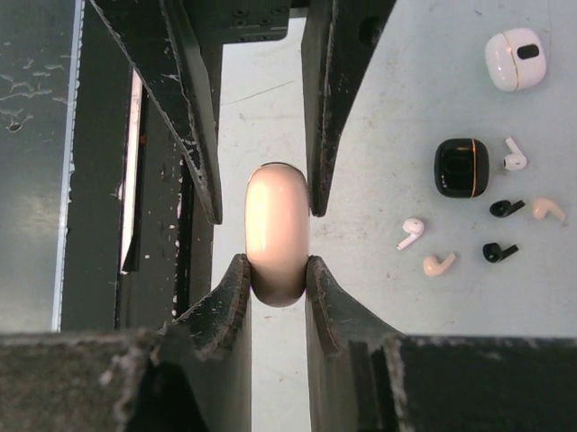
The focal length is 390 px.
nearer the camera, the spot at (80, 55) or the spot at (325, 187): the spot at (325, 187)
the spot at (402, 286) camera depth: 36 centimeters
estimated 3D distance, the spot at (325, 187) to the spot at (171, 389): 12 centimeters
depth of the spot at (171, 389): 4 centimeters
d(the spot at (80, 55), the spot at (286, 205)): 38 centimeters
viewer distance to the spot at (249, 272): 13 centimeters
